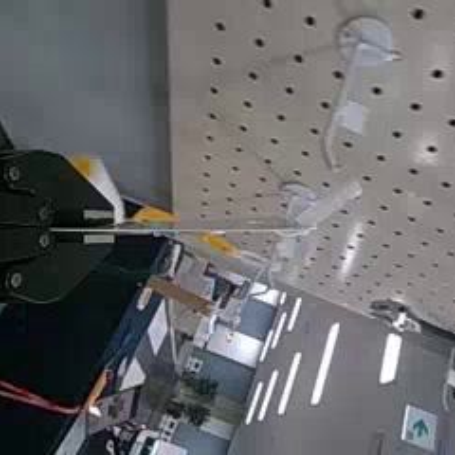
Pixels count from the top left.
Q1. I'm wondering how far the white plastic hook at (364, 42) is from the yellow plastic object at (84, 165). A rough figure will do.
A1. 9 in

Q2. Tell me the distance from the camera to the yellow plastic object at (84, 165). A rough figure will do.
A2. 13 in

